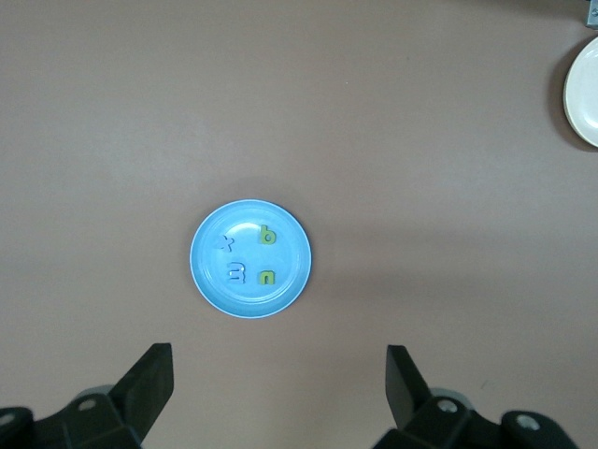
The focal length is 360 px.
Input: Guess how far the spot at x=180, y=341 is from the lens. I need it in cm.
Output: Approx. 63.2 centimetres
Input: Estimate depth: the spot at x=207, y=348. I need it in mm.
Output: Approx. 636 millimetres
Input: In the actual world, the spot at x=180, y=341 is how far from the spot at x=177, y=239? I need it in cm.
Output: Approx. 18.0 centimetres
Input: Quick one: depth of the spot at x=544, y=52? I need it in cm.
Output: Approx. 61.6 centimetres
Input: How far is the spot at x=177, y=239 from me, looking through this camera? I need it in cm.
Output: Approx. 61.4 centimetres
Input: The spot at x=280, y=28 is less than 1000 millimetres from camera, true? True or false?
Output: True
